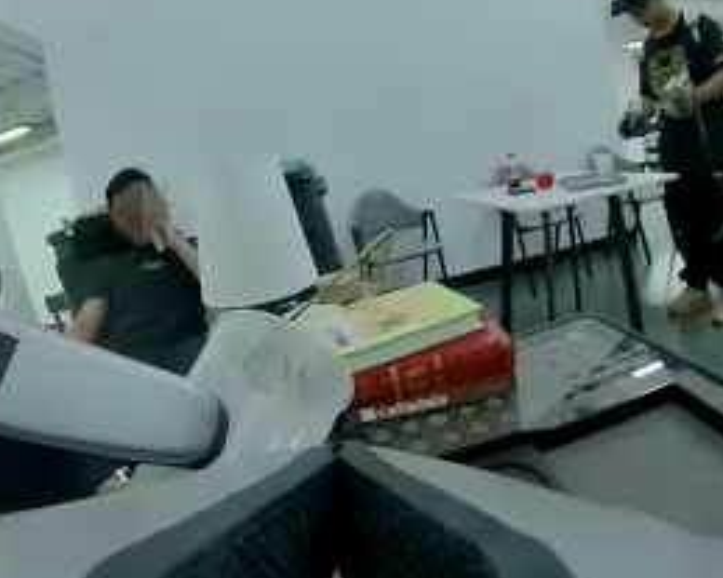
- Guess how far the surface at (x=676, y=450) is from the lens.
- 0.37 m.
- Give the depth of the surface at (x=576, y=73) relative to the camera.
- 2.74 m.
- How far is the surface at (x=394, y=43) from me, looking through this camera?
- 2.43 m.
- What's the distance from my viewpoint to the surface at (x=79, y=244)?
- 1.44 m.
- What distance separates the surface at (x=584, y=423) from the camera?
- 0.43 m.
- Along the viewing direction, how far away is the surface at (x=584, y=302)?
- 2.32 m.
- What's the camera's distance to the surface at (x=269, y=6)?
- 2.22 m.
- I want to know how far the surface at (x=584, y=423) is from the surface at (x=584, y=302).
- 2.16 m.
